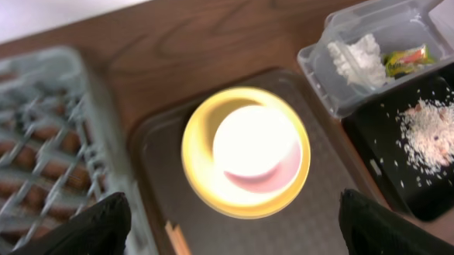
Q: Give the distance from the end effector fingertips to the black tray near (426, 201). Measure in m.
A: 0.438 m
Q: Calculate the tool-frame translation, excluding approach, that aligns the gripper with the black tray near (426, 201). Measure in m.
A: right: 0.307 m; down: 0.220 m
